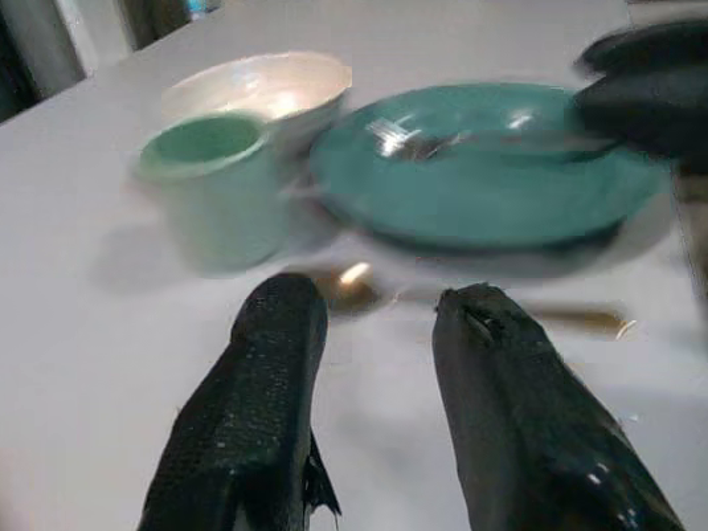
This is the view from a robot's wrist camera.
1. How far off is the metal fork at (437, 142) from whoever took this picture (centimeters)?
around 43.6 cm
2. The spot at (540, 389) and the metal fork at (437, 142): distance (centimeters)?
around 38.8 cm
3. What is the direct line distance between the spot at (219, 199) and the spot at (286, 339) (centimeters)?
around 24.3 cm
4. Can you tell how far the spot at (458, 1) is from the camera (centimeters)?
around 84.2 cm
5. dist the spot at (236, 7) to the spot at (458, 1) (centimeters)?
around 39.0 cm
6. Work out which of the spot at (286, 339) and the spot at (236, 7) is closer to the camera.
the spot at (286, 339)
